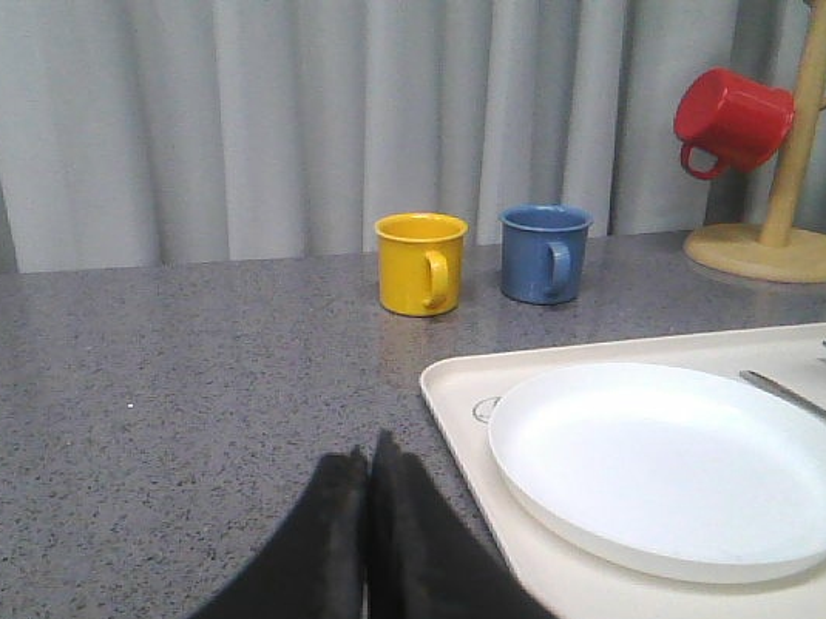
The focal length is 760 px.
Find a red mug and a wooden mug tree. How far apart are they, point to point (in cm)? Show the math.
Red mug: at (732, 118), depth ≈ 65.6 cm
Wooden mug tree: at (781, 170), depth ≈ 71.3 cm
Gap across the image ≈ 8.0 cm
Depth gap = 71.3 − 65.6 = 5.7 cm
Total distance = √(gap across the image² + depth gap²) = √(8.0² + 5.7²) = 9.8 cm
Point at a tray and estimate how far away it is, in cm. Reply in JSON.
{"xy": [473, 417], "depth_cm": 47.6}
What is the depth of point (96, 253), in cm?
74.7
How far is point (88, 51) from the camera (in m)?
0.674
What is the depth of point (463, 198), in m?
0.806
